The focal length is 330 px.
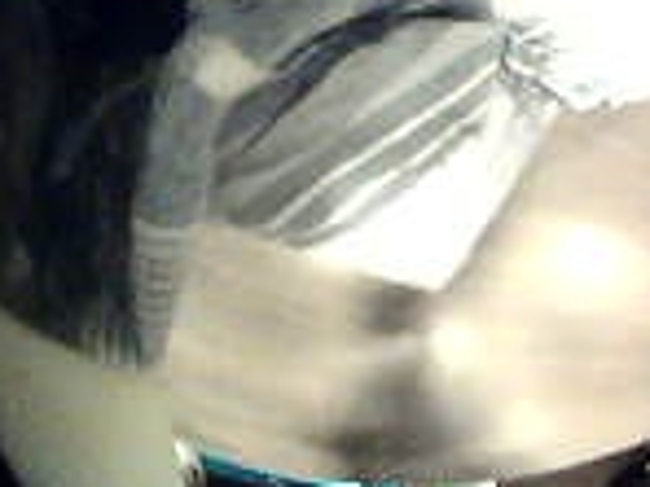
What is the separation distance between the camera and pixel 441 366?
30.4 cm

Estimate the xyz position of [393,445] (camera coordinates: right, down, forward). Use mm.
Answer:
(48, 215, 343)

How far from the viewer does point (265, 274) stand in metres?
0.30

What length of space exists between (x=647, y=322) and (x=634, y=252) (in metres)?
0.10

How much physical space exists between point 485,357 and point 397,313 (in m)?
0.10

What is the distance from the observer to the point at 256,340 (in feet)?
1.06

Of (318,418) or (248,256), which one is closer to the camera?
(248,256)

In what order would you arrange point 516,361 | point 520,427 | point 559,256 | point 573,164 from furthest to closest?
point 520,427
point 516,361
point 559,256
point 573,164

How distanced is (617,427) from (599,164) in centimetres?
37.8

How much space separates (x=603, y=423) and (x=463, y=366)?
0.24m

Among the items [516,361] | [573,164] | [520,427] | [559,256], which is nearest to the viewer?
[573,164]

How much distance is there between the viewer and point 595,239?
0.790ft

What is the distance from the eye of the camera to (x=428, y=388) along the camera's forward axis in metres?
0.31

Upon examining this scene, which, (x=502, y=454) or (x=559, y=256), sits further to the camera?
(x=502, y=454)

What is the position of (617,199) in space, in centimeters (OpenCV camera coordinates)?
(26.5, -3.0, 22.4)

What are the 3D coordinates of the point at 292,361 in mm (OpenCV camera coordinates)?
(-36, 106, 325)

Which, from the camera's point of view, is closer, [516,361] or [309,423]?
[516,361]

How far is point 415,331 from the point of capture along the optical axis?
0.30 metres

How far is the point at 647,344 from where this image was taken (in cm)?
26.7

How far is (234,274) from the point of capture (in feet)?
1.01

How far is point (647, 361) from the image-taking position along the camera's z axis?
27.5cm

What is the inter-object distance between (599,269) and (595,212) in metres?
0.06

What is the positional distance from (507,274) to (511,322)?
0.05 m
